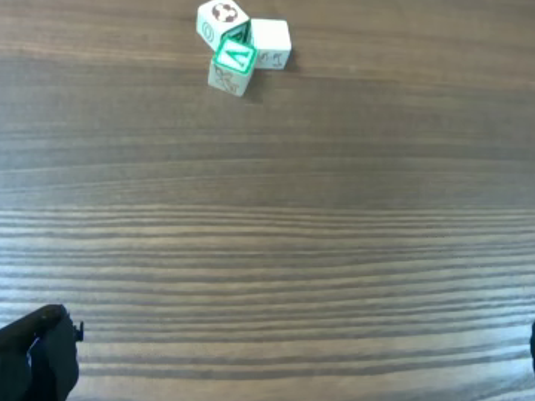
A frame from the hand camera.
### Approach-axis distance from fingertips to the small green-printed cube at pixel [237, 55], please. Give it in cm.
29.8 cm in the pointing direction.

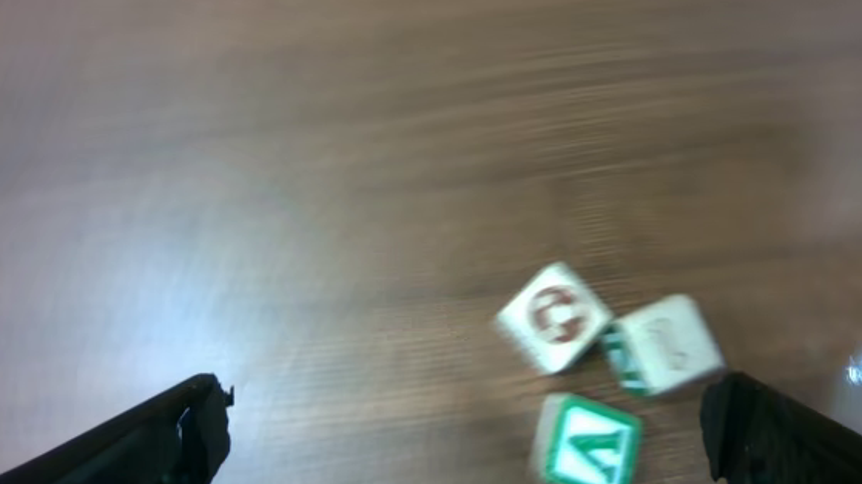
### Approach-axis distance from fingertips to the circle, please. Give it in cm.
8.8 cm in the pointing direction.

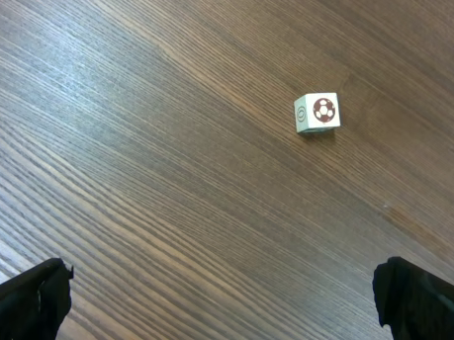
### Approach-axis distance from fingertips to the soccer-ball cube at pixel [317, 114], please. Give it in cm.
19.7 cm in the pointing direction.

